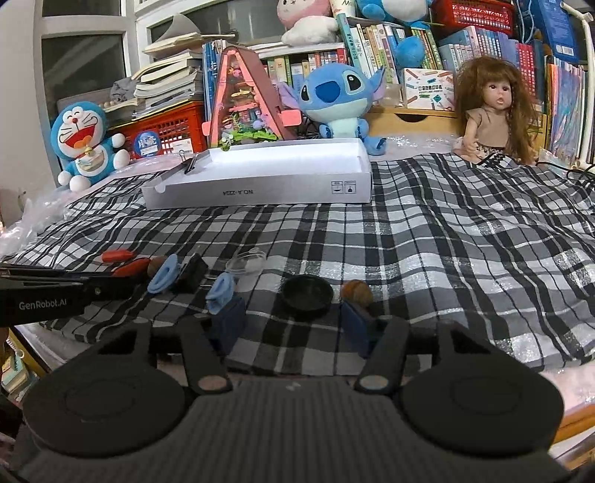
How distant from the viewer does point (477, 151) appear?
16.16 inches

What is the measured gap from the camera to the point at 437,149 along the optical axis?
0.495 meters

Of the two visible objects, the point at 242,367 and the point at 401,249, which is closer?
the point at 242,367

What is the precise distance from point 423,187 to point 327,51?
0.445m

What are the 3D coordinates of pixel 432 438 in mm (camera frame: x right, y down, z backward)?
(26, 37, -36)

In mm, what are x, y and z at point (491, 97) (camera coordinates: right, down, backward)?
(375, -266, -379)

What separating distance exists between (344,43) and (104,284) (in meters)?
0.665

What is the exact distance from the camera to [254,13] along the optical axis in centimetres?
71.6

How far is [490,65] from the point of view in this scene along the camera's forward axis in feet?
1.159

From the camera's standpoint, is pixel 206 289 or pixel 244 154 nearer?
pixel 206 289

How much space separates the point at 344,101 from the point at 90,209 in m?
0.507

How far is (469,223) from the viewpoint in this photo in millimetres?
243

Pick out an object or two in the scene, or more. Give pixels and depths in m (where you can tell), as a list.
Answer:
- brown nut [357,292]: 0.168 m
- black lid [307,295]: 0.176 m
- white box [260,191]: 0.310 m
- clear cup [247,262]
- binder clip [193,275]: 0.200 m

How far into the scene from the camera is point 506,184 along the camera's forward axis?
31.6 centimetres

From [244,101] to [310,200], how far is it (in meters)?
0.341

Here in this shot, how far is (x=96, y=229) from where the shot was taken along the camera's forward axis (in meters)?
0.316

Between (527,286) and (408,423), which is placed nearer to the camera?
(408,423)

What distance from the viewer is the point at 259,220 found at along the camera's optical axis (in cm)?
28.8
